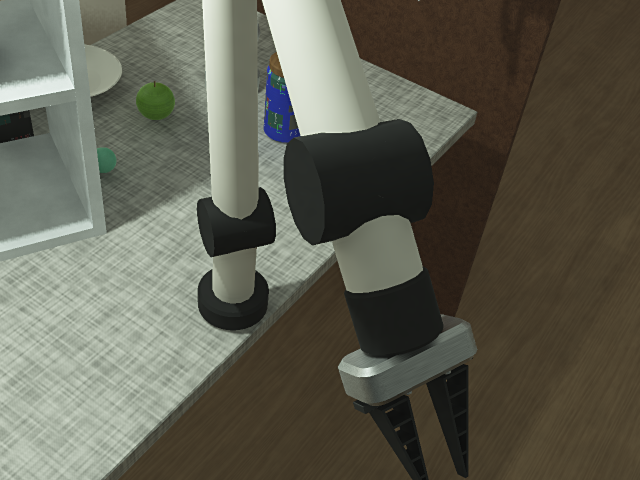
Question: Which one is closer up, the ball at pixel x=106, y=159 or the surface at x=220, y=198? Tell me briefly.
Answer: The surface at x=220, y=198, it seems.

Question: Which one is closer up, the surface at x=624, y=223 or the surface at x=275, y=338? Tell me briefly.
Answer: The surface at x=275, y=338, it seems.

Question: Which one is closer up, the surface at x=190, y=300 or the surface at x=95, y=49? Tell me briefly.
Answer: The surface at x=190, y=300, it seems.

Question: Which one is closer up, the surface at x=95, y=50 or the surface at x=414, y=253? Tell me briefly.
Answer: The surface at x=414, y=253, it seems.

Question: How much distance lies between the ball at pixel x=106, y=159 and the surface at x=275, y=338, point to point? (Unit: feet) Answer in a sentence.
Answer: The distance is about 3.3 feet.

